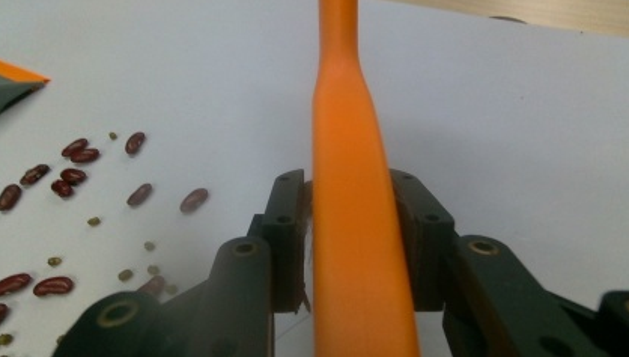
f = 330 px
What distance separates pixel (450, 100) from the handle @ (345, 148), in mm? Best guess: 150 mm.
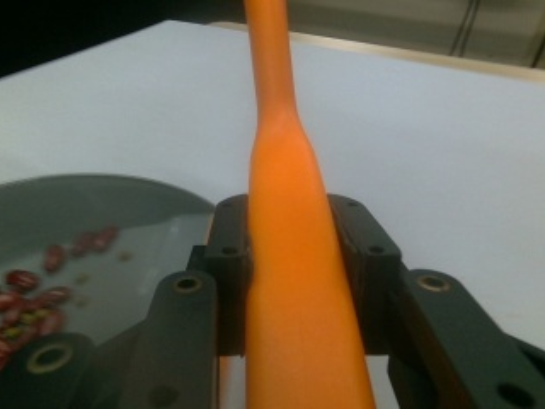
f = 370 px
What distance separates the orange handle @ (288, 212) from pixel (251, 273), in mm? Best guess: 20 mm.
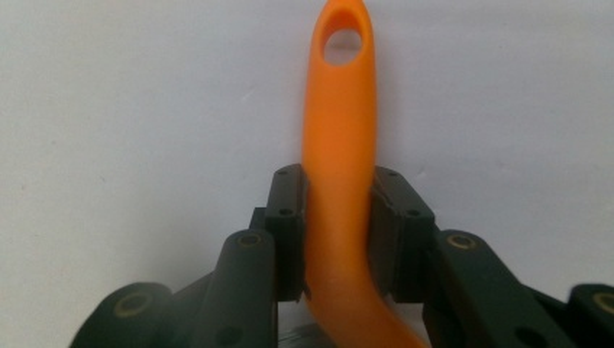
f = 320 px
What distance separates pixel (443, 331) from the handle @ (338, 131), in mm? Best guess: 51 mm.
